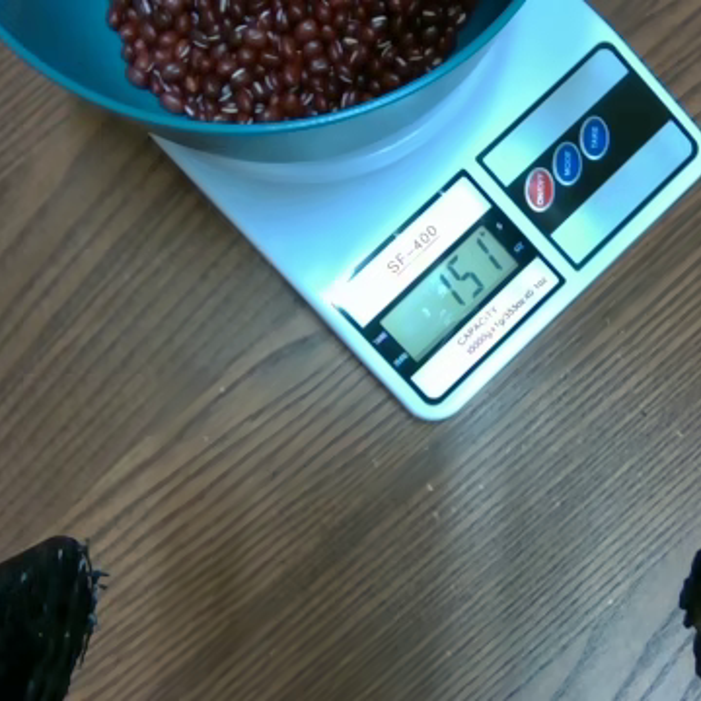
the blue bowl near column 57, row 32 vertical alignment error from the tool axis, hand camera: 76 millimetres up.
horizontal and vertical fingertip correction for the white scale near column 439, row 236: 14 millimetres right / 9 millimetres up.
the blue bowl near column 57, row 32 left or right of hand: Left.
